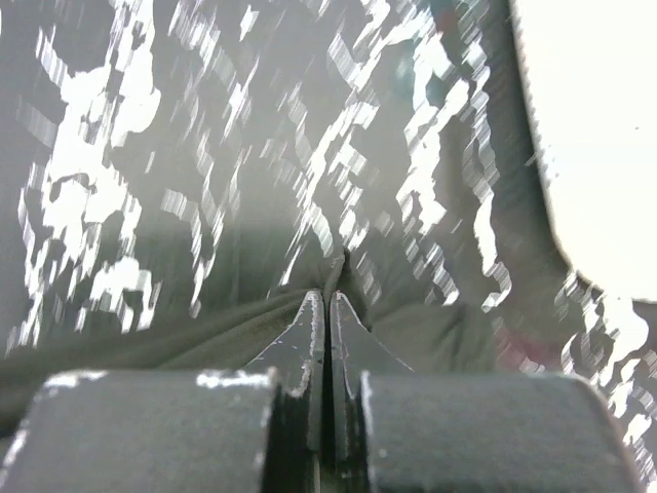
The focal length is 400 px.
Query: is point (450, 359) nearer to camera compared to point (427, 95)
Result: yes
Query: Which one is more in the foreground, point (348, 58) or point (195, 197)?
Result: The nearer one is point (195, 197).
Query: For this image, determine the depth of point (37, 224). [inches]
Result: Looks like 8.9 in.
